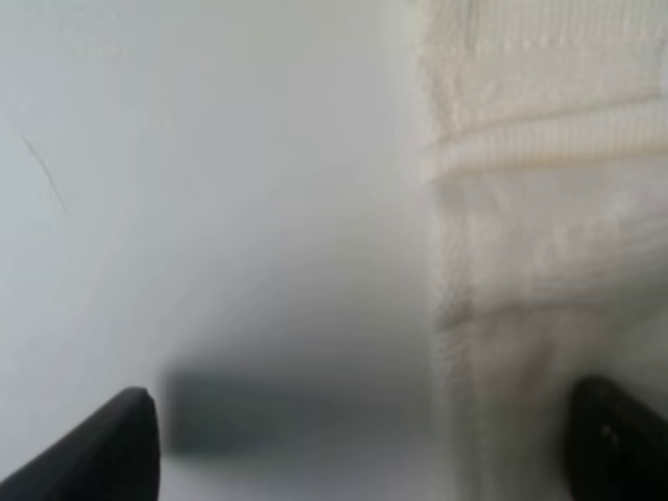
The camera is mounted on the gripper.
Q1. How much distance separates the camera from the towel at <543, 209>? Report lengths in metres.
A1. The camera is 0.106 metres from the towel at <543, 209>.

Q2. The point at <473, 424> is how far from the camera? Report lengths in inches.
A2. 4.5 inches, roughly.

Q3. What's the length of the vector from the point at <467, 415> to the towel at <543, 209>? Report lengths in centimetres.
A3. Approximately 3.9 centimetres.

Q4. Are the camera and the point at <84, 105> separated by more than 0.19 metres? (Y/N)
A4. N.

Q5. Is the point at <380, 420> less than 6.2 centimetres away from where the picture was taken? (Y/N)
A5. N.

